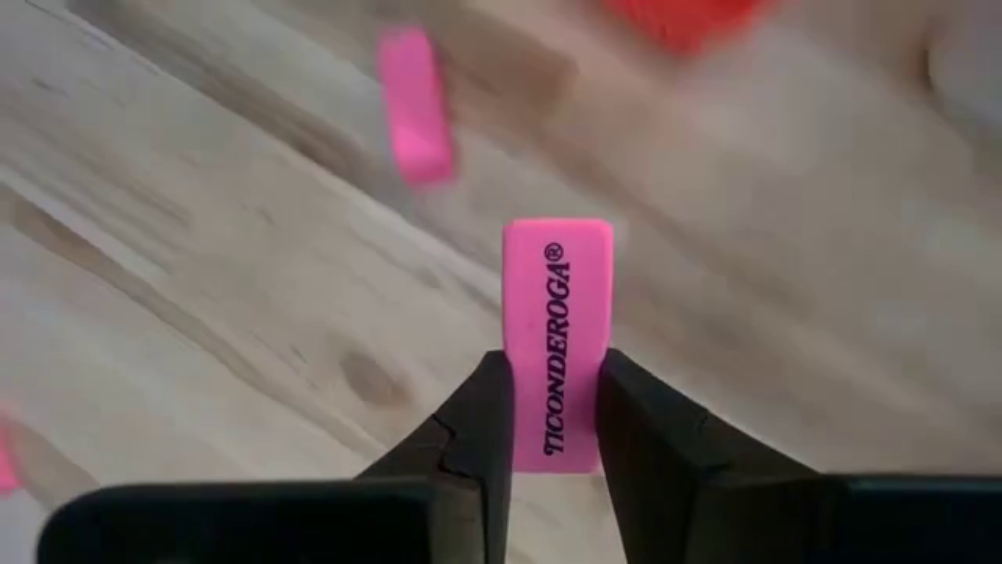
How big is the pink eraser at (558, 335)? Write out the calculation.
True span ≈ 5.0 cm
Edge pixels: (558, 220), (558, 472)
Span in pixels = 472 - 220 = 252 px
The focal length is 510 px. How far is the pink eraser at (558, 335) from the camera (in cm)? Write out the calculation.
Depth = focal length · true span / span in pixels = 510 · 5.0 / 252 = 10.1 cm
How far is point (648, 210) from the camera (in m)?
0.192
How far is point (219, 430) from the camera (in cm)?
22.6
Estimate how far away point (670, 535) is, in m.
0.066
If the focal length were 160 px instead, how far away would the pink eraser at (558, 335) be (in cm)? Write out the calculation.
Depth = focal length · true span / span in pixels = 160 · 5.0 / 252 = 3.2 cm
